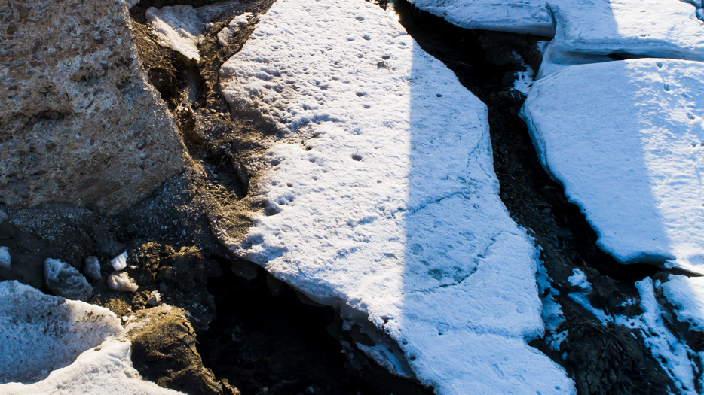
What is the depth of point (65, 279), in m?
1.80
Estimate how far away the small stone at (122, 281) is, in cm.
184.4
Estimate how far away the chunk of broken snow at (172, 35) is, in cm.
273.2
